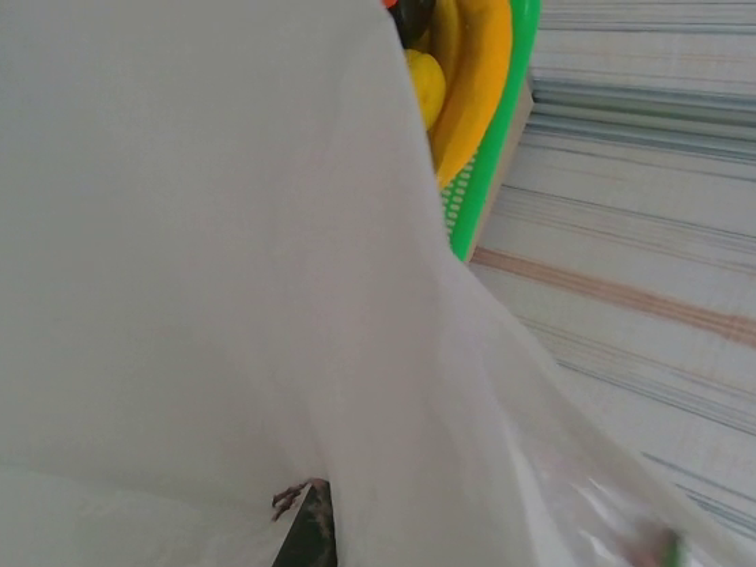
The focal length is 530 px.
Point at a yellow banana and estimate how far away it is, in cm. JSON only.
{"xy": [476, 84], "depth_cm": 41.9}
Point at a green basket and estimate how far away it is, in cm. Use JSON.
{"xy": [464, 197], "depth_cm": 46.2}
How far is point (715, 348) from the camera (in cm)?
67.8
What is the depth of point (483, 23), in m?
0.399
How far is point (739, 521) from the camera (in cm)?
63.7
